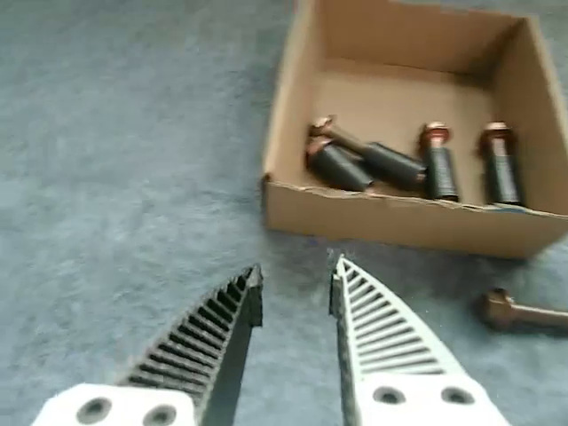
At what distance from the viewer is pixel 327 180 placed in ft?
0.775

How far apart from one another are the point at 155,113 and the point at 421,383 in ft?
0.776

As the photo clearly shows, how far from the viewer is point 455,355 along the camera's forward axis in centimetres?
19.5

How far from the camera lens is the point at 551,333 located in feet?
0.664

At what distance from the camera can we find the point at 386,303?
4.42 inches

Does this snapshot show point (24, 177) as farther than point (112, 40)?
No

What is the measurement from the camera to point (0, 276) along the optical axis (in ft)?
0.666

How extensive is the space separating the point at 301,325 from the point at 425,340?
0.108m

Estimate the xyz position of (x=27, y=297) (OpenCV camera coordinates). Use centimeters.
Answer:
(-12.6, 4.2, 19.8)

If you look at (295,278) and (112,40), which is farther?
(112,40)

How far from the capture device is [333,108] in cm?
27.0

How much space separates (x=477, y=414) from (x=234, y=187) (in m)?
0.183

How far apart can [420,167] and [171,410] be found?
0.634ft

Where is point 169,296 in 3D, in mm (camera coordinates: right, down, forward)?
(-58, 42, 202)

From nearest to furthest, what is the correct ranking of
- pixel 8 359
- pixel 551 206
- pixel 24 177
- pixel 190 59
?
pixel 8 359, pixel 551 206, pixel 24 177, pixel 190 59

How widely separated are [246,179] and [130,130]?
0.083 metres

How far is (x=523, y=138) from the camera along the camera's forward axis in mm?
241

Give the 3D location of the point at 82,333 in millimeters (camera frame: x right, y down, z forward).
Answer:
(-95, 57, 191)

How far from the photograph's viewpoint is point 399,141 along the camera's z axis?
0.259 m

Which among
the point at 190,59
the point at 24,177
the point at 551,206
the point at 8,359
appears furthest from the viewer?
the point at 190,59

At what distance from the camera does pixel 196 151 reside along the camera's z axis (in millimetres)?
250

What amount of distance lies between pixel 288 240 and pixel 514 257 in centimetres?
12.4

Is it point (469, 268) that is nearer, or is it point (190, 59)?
point (469, 268)
